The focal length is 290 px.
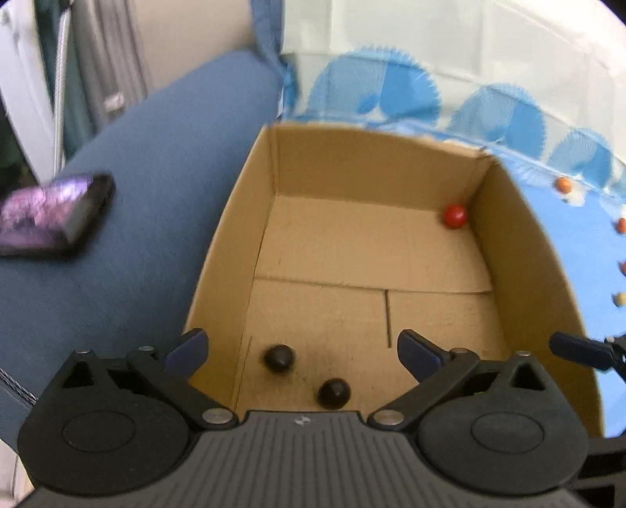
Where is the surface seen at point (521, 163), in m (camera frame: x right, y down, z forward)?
(0.488, -0.221, 0.495)

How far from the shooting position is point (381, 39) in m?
0.425

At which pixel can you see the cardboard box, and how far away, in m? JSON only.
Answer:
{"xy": [231, 235], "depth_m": 0.219}

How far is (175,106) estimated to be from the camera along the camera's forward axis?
29.6cm

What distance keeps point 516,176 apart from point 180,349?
64.4 centimetres

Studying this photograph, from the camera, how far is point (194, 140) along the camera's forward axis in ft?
0.878

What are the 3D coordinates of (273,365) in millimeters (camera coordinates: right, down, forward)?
(-26, 85, 227)

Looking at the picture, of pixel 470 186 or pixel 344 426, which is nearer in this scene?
pixel 344 426

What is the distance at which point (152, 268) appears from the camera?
0.192 m

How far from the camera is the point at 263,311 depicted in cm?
27.2

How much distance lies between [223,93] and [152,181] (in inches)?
8.47

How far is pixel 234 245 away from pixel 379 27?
1.680 ft

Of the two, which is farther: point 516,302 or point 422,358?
point 516,302

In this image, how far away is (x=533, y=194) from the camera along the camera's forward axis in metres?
0.439

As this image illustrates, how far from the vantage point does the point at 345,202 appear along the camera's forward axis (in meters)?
0.366

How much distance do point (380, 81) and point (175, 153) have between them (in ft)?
1.446

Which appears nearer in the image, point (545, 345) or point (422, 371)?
point (422, 371)

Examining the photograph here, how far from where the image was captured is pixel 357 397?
0.731 feet

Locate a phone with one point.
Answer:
(51, 219)
